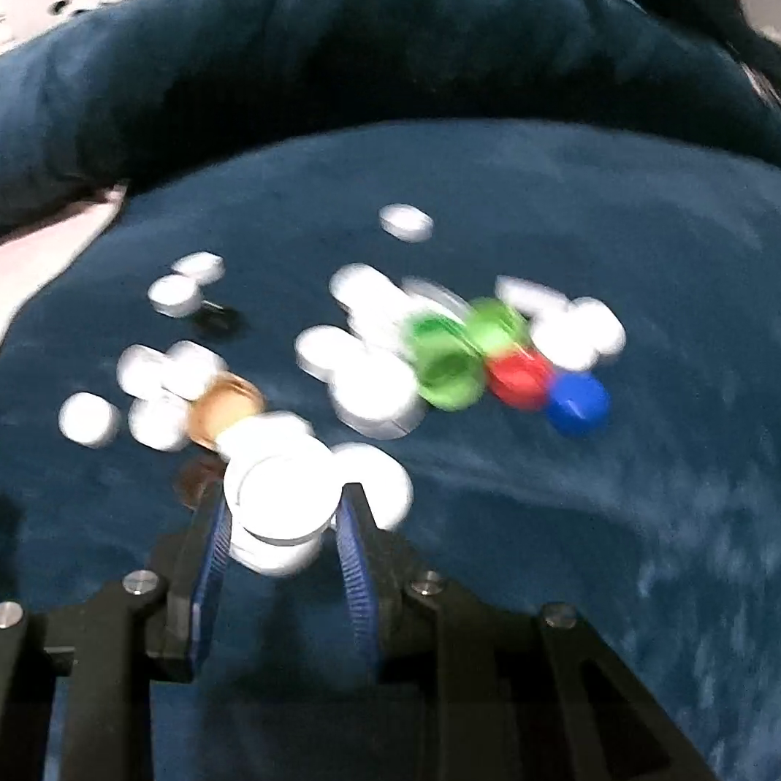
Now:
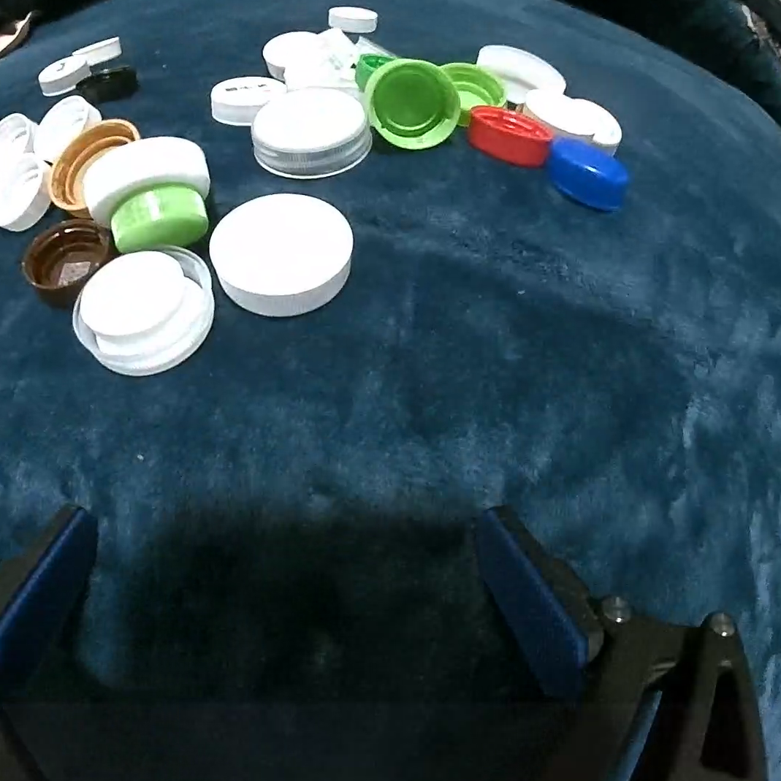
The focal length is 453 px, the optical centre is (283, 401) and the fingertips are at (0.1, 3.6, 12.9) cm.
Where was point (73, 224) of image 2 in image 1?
[211, 459]
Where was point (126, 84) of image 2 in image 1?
[232, 320]
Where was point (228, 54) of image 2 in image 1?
[305, 279]
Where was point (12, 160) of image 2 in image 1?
[151, 392]
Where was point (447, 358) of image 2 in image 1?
[468, 550]
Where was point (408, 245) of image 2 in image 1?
[444, 478]
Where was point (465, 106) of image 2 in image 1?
[487, 356]
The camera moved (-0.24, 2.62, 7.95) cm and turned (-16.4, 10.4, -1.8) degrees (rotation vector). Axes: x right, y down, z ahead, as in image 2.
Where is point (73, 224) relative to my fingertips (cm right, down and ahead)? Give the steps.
Same point in image 1: (211, 459)
Lens distortion: too large to triangulate
Depth ≈ 13.1 cm
Right of the camera ≈ -7.0 cm
Down from the camera ≈ -5.9 cm
Offset = (right, down, depth) - fingertips = (-7.0, -5.9, 13.1) - (0.1, 3.6, 12.9) = (-7.1, -9.5, 0.2) cm
Would closing now pinch that exact spot? no
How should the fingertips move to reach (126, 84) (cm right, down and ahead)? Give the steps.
Same point in image 1: (232, 320)
Lens distortion: too large to triangulate
Depth ≈ 18.5 cm
Right of the camera ≈ -8.3 cm
Down from the camera ≈ -16.8 cm
Offset = (right, down, depth) - fingertips = (-8.3, -16.8, 18.5) - (0.1, 3.6, 12.9) = (-8.4, -20.4, 5.6) cm
Would closing now pinch that exact spot? no
